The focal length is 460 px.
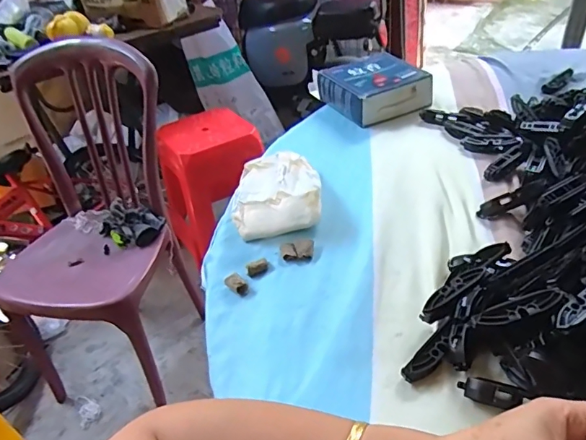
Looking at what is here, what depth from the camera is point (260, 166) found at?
0.645m

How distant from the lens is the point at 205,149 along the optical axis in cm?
160.2

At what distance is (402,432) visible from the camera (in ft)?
0.895

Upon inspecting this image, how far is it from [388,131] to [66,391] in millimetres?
1351

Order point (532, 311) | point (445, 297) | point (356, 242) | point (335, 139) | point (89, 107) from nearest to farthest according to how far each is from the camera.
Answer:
point (532, 311)
point (445, 297)
point (356, 242)
point (335, 139)
point (89, 107)

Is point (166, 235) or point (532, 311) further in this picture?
point (166, 235)

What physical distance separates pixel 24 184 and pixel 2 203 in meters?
0.219

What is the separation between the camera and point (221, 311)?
0.475 m

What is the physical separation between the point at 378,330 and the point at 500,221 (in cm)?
22.3

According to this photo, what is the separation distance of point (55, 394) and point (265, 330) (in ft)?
4.445

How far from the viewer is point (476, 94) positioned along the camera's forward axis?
822 millimetres

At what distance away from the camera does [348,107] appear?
0.784 m

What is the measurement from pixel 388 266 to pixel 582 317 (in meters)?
0.192

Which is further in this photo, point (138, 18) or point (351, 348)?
point (138, 18)

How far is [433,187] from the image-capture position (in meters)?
0.595

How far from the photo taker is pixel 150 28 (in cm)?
170.5

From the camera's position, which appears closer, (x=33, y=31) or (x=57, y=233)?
(x=57, y=233)

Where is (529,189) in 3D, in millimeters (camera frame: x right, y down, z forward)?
(277, -35, 532)

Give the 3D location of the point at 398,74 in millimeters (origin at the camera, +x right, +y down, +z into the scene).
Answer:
(178, -239, 795)

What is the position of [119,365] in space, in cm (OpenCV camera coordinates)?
(-59.1, 50.0, 158.5)

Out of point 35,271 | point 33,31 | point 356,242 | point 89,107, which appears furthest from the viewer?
point 33,31

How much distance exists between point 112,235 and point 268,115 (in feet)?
4.509

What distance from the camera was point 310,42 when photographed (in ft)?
7.744
